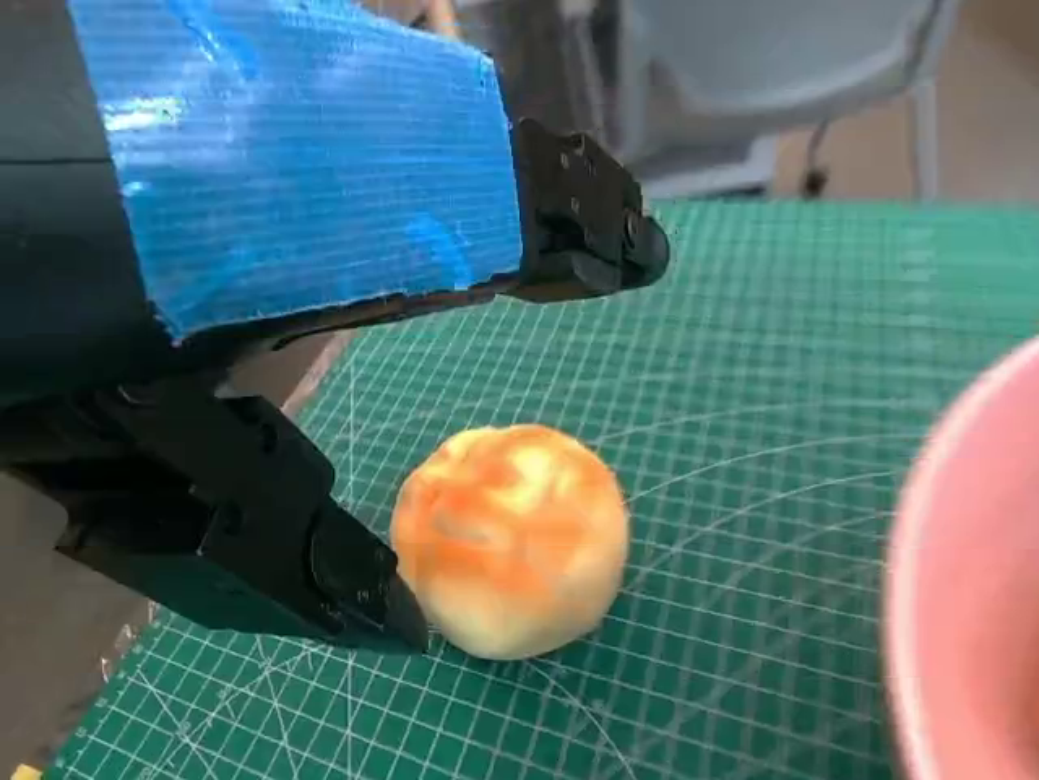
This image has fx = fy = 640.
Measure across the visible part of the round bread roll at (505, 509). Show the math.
Physical size ≈ 7.5 cm
Endpoints: (486, 428), (539, 654)
Size in the image = √((539 - 486)² + (654 - 428)²) = 232 px
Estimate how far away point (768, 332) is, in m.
0.285
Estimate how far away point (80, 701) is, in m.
0.225
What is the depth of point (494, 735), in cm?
19.3
